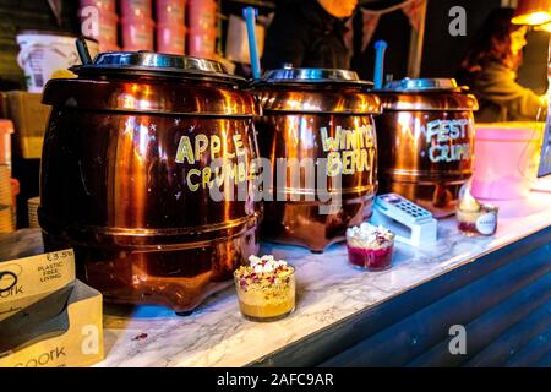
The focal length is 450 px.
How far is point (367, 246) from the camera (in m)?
1.102
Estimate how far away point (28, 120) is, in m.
1.812
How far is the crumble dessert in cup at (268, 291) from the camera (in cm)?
84.2
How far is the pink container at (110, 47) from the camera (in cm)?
233.4
